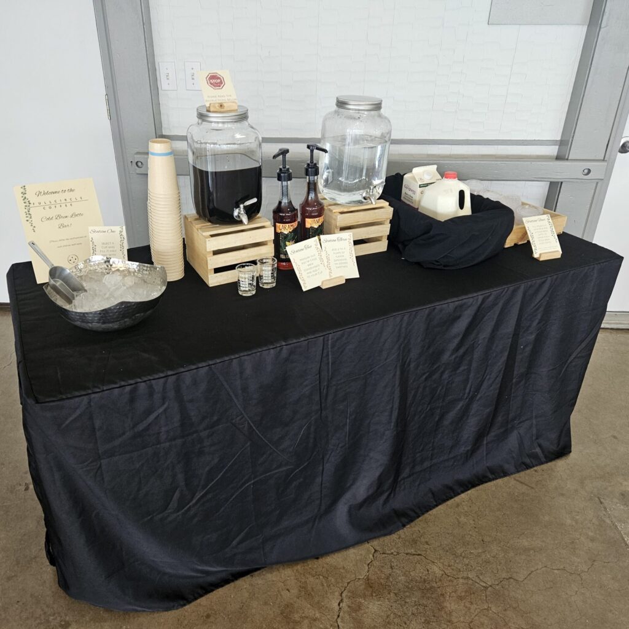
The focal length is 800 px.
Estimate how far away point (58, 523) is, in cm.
191.4
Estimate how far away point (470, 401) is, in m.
2.422
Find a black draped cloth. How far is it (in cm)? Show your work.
Pixel: (294, 414)
Edges: (34, 480), (598, 326)
Span in the image = sqrt((598 - 34)**2 + (480 - 326)**2) = 585 px
Actual span ~ 156.1 cm
Distance = focal length * actual span / span in the image = 800 * 156.1 / 585 = 213.5 cm
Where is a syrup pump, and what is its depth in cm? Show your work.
Pixel: (284, 215)
Edges: (284, 148), (285, 269)
Span in the image = sqrt((285 - 284)**2 + (269 - 148)**2) = 121 px
Actual span ~ 33.7 cm
Distance = focal length * actual span / span in the image = 800 * 33.7 / 121 = 222.8 cm
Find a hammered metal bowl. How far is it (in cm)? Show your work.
Pixel: (119, 309)
Edges: (59, 312), (165, 279)
Span in the image = sqrt((165 - 59)**2 + (312 - 279)**2) = 111 px
Actual span ~ 27.1 cm
Distance = focal length * actual span / span in the image = 800 * 27.1 / 111 = 195.3 cm
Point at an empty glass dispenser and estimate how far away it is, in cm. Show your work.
Pixel: (354, 151)
Edges: (347, 204), (360, 97)
Span in the image = sqrt((360 - 347)**2 + (204 - 97)**2) = 108 px
Actual span ~ 33.8 cm
Distance = focal length * actual span / span in the image = 800 * 33.8 / 108 = 250.4 cm
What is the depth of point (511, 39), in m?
2.763
